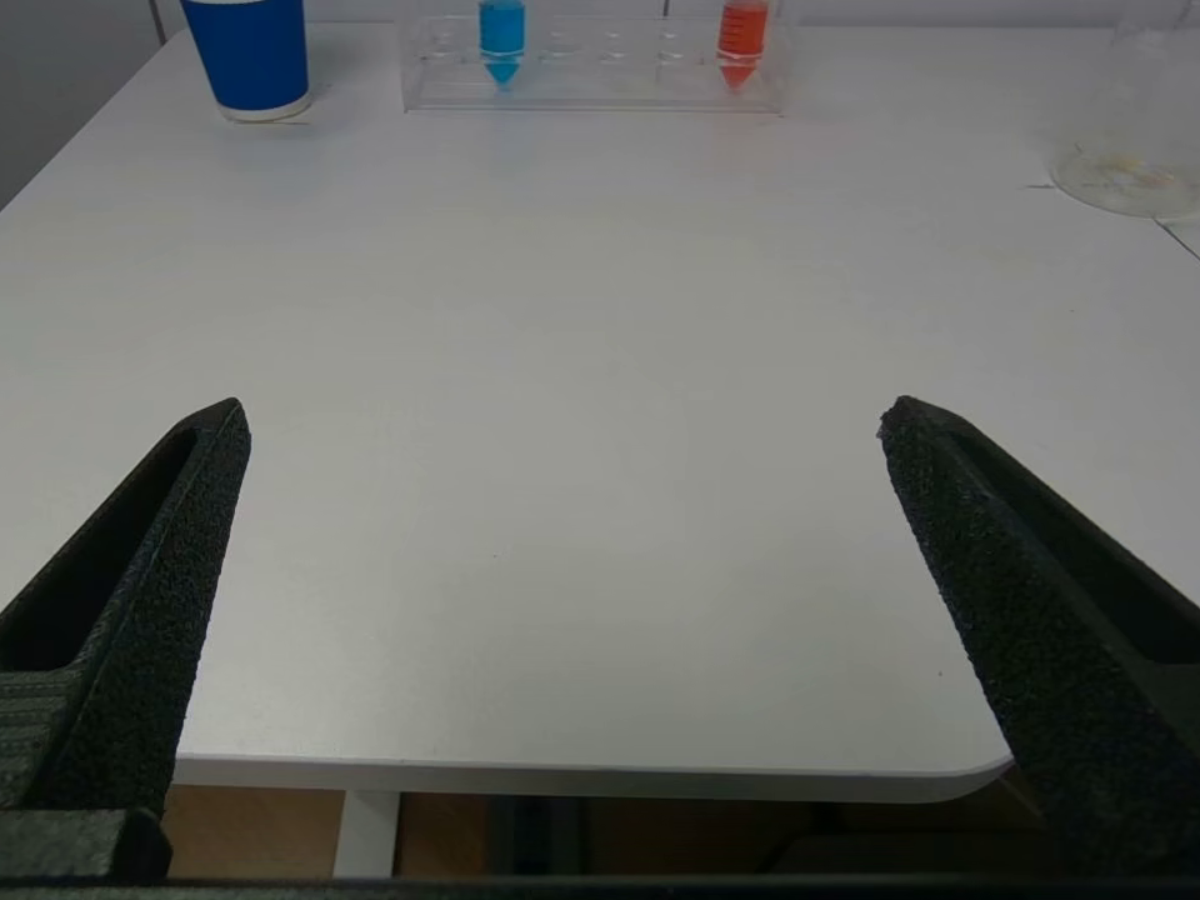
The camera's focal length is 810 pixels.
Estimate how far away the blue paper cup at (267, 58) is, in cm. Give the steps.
Physical span ≈ 6.3 cm
Edges: (202, 63), (308, 55)
Span in the image = sqrt((308 - 202)^2 + (63 - 55)^2) = 106 px
Depth = focal length * physical span / span in the image = 810 * 6.3 / 106 = 48.1 cm
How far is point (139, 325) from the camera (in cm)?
35.5
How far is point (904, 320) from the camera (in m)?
0.351
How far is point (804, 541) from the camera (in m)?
0.265
